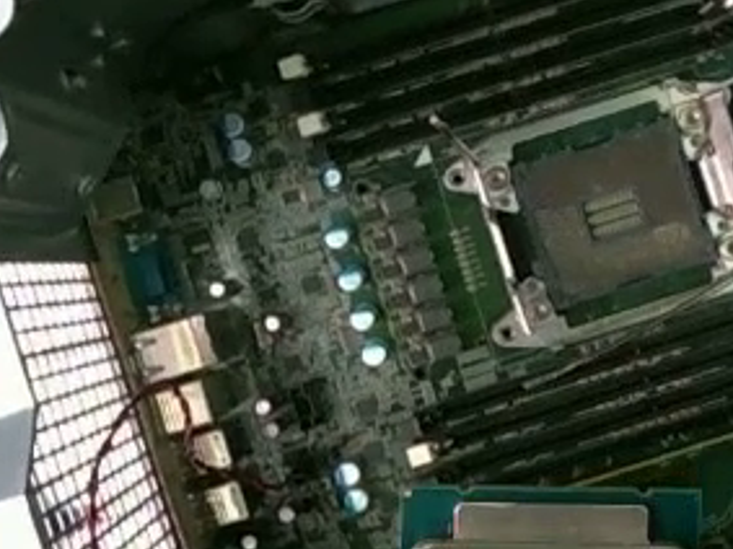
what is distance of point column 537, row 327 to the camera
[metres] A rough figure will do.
Around 0.35 m
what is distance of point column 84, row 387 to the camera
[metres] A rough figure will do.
Around 0.29 m
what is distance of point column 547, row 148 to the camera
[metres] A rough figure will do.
Around 0.35 m
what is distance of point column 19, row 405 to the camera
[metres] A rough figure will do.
Around 0.23 m
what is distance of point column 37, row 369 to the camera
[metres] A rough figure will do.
Around 0.27 m
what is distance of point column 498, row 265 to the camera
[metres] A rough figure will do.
Around 0.35 m
